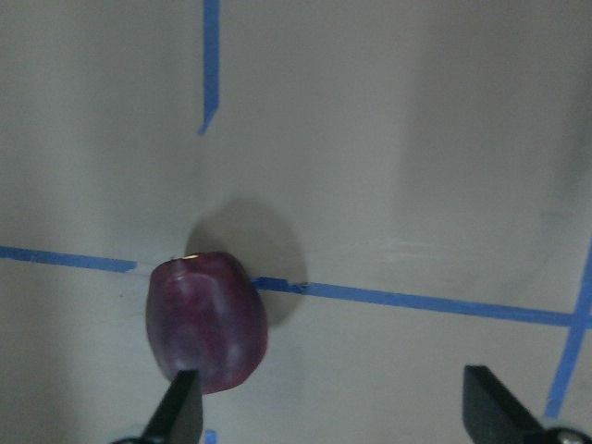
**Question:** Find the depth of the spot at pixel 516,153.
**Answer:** 250 mm

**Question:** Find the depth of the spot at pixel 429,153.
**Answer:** 257 mm

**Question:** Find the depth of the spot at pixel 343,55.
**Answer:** 248 mm

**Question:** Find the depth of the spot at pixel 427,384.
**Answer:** 304 mm

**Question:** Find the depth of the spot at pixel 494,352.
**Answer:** 289 mm

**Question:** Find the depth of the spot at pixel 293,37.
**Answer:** 249 mm

